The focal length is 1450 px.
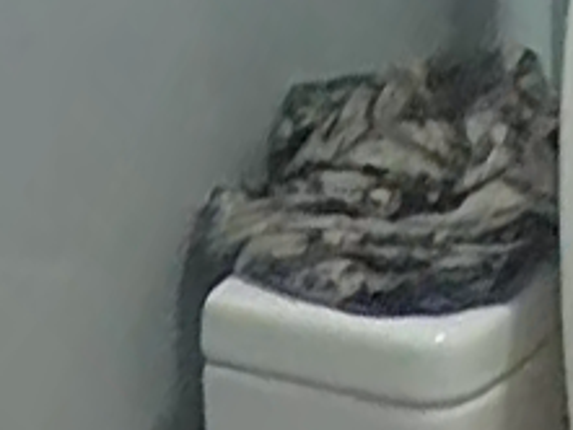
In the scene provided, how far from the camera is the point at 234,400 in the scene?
0.722 meters

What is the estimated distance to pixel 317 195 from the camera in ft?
2.525

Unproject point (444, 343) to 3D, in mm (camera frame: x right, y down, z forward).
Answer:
(74, 60, 683)

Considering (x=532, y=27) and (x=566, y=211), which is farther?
(x=532, y=27)

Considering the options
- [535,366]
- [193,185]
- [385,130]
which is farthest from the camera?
[193,185]

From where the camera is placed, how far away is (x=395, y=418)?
0.696 metres

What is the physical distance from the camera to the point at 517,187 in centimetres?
70.8

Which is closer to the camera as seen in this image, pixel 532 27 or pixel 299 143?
pixel 299 143

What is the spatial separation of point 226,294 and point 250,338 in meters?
0.026

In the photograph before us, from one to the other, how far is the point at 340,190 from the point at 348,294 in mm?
101

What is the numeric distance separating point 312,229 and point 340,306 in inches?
1.64

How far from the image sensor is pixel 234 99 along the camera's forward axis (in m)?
0.895

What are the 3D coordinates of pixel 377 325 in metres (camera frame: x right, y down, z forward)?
(0.043, 0.052, 0.685)

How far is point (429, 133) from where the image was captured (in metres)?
0.761

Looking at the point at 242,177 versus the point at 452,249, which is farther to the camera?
the point at 242,177

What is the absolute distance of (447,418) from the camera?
2.267ft

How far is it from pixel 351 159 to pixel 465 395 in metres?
0.157

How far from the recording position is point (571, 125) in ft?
2.206

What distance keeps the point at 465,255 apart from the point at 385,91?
136 mm

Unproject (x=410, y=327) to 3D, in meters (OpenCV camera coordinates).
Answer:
(0.058, 0.053, 0.684)

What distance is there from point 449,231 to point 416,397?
0.080m

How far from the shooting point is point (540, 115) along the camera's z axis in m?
0.761

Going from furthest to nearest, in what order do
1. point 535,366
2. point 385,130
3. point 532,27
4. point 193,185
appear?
point 532,27, point 193,185, point 385,130, point 535,366
